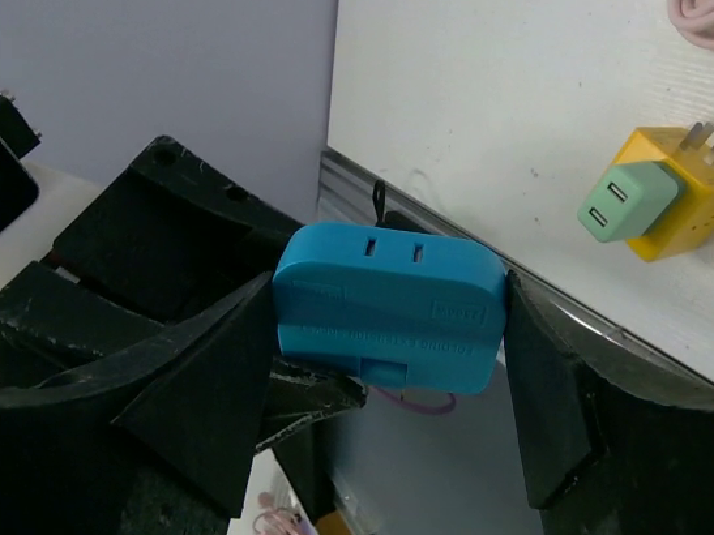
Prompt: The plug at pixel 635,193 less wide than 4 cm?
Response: no

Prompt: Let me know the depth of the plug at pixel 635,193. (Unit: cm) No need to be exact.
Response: 26 cm

